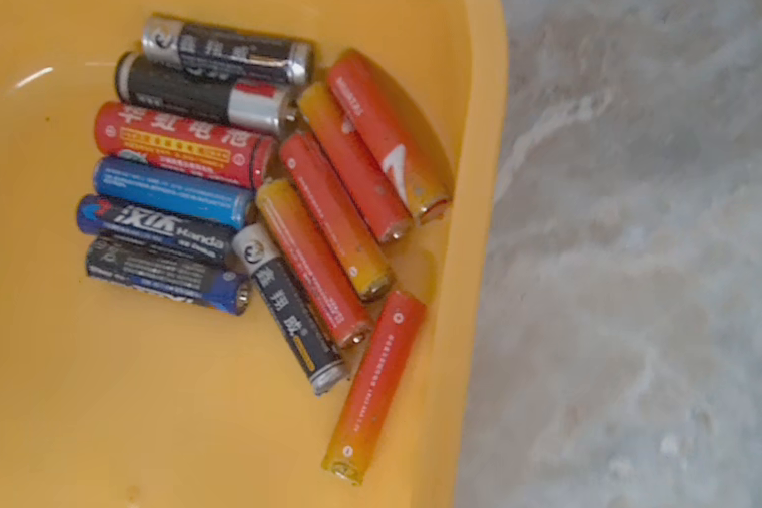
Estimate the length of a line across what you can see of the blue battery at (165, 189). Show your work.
Physical size ≈ 4.4 cm
Opposite edges: (97, 172), (250, 212)
Apparent size = √((250 - 97)² + (212 - 172)²) = 158 px
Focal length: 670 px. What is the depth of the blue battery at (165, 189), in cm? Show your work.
Distance = focal length × physical size / apparent size = 670 × 4.4 / 158 = 18.7 cm
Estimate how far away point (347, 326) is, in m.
0.170
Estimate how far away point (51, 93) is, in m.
0.196
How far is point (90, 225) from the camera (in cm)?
18.6
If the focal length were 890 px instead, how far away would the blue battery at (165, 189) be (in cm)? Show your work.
Distance = focal length × physical size / apparent size = 890 × 4.4 / 158 = 24.8 cm
